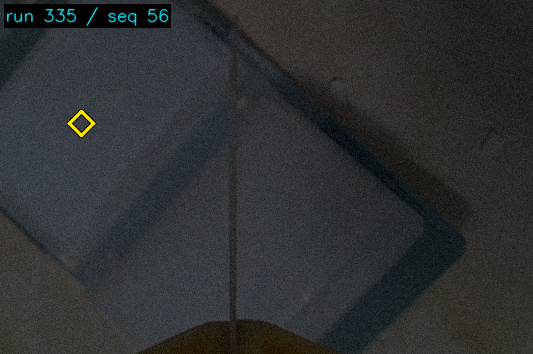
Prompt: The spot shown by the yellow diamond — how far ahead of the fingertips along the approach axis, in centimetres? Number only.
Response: 11.2

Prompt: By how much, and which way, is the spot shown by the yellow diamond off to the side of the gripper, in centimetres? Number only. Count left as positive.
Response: 5.1

